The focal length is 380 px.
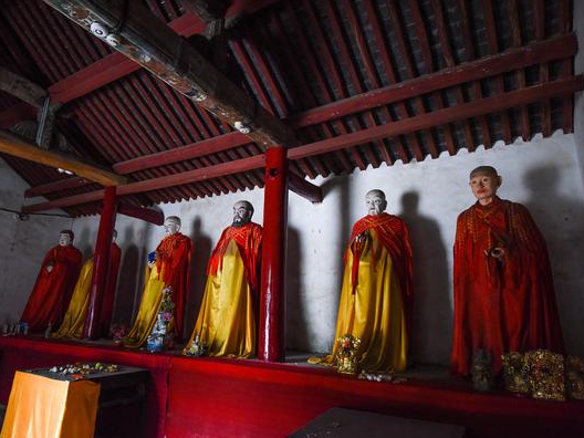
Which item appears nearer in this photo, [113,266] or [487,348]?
[487,348]

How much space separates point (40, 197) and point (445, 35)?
882 cm

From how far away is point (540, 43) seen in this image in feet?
11.6

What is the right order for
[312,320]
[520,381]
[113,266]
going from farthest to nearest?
[113,266] > [312,320] > [520,381]

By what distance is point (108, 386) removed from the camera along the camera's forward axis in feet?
12.2

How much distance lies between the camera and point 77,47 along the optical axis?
5.21 metres

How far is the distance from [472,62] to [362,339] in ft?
9.88

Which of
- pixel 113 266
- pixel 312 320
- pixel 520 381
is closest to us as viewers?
pixel 520 381

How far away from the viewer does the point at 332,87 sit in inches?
181

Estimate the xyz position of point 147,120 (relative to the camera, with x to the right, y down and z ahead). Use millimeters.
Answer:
(-2277, -1560, 5835)

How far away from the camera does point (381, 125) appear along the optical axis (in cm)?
434

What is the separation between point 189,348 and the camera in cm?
434

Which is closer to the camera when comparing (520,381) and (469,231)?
(520,381)

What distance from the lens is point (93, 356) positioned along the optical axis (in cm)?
479

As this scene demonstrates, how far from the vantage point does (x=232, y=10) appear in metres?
3.91

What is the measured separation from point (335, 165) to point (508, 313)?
9.90ft

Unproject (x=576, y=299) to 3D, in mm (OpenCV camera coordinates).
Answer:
(2921, 823, 3952)

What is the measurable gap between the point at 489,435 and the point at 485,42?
347 cm

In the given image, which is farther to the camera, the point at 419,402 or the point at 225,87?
the point at 225,87

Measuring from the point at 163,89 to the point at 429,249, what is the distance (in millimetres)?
4258

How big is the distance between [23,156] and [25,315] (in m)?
3.09

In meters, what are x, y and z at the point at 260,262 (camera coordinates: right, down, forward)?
(-0.43, 0.59, 5.08)

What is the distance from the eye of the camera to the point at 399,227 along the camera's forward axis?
4415 millimetres
